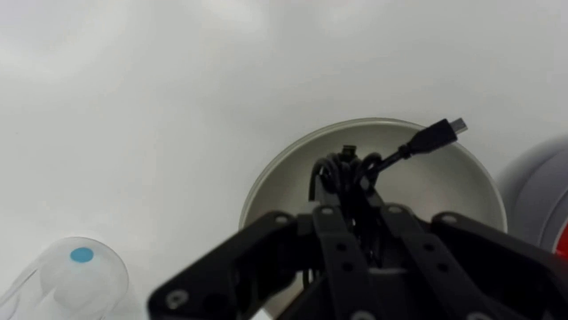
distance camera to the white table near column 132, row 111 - 11.7 inches.
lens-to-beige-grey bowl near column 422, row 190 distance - 12.0 inches.
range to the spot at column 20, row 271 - 13.6 inches.
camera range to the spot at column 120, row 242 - 13.2 inches.
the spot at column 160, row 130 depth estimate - 11.9 inches.
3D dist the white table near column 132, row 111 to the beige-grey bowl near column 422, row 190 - 10.9 inches.
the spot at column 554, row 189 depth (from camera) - 10.4 inches.
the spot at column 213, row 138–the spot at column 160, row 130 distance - 1.9 inches.
